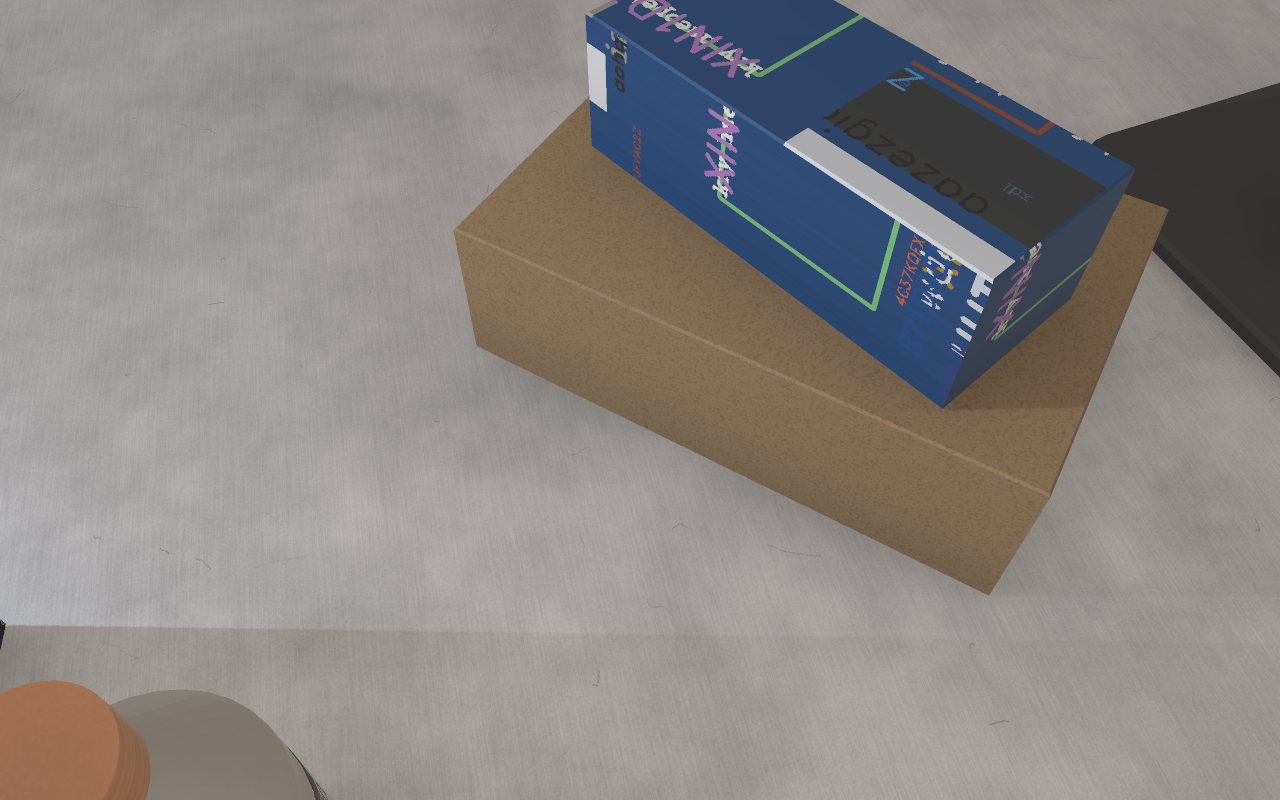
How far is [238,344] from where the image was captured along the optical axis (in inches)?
16.20

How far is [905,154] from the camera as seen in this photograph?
0.30 metres

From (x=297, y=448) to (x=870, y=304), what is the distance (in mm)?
217

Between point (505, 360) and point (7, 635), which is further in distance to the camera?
point (505, 360)

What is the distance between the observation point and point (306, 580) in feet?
1.14

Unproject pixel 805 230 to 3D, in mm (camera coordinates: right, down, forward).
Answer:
(51, -53, 313)

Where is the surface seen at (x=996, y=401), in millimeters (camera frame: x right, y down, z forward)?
(110, 0, 313)

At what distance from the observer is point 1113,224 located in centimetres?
36.0

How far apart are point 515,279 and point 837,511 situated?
0.462 ft

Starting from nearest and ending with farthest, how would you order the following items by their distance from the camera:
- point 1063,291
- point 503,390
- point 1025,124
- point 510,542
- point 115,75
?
point 1025,124 → point 1063,291 → point 510,542 → point 503,390 → point 115,75

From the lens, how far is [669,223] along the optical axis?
36.0cm

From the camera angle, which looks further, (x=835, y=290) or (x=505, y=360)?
(x=505, y=360)

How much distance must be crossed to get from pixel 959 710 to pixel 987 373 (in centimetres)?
10.7

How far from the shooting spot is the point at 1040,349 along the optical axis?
1.066 feet

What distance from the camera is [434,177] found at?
18.60 inches

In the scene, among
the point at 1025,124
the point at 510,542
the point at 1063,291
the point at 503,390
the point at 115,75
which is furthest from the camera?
the point at 115,75

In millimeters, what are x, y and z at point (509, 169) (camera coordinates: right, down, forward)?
(-61, -109, 476)

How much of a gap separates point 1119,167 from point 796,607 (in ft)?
0.56

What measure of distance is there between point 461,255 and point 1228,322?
1.019 ft

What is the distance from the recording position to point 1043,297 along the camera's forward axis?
1.020ft

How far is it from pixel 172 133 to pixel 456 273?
0.17m

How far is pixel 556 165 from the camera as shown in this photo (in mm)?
378

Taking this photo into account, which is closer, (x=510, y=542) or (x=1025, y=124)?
(x=1025, y=124)
